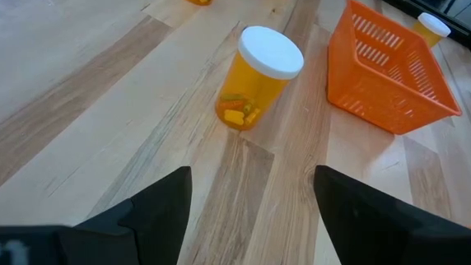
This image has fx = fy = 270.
1. How far ahead of your fingertips is the pill bottle located at <267, 64>, counting only the way the gripper faces? Roughly is fine.
About 7 cm
2. displacement to the orange basket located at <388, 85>, fingertip origin, gripper axes
Roughly is fine.
Right by 13 cm; up by 1 cm; forward by 14 cm
3. Lateral offset, tool tip to the pill bottle located at <267, 64>? Roughly is fine.
Right by 1 cm
